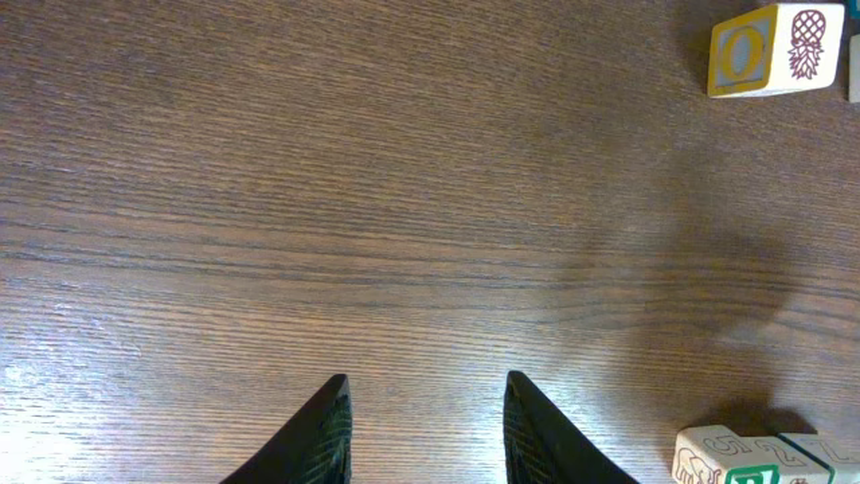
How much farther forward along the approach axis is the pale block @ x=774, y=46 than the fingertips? 107 mm
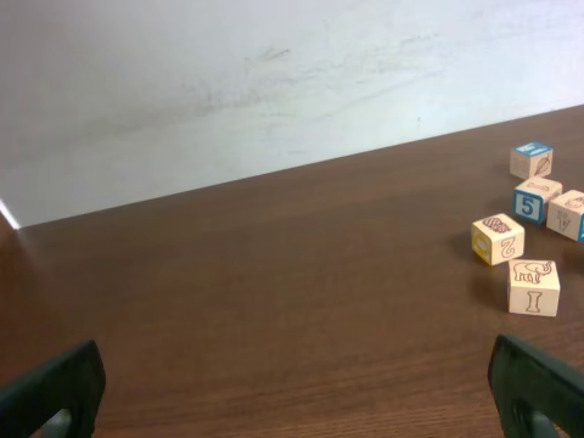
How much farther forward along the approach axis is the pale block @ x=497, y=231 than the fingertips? 222 mm
